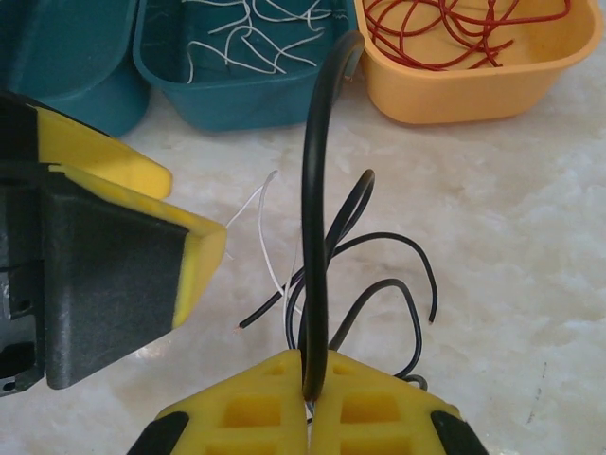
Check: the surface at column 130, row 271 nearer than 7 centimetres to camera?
No.
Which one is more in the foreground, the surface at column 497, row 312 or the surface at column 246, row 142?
Closer: the surface at column 497, row 312
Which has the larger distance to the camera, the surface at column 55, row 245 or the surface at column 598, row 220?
That would be the surface at column 598, row 220.
